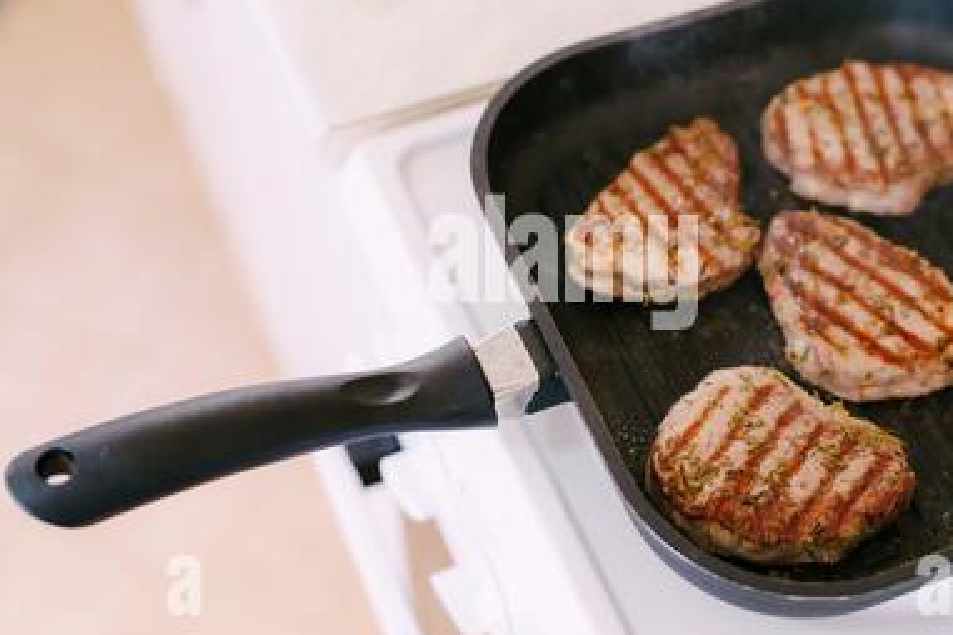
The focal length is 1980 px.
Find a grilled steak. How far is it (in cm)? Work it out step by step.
Position in the image: (776, 471)
Endpoints: (654, 443), (909, 501)
Apparent size = sqrt((909 - 654)**2 + (501 - 443)**2) = 262 px
Real size ~ 9.8 cm
Depth = focal length * real size / apparent size = 1980 * 9.8 / 262 = 74.1 cm
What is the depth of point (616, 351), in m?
0.79
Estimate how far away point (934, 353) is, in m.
0.78
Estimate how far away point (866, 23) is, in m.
0.88
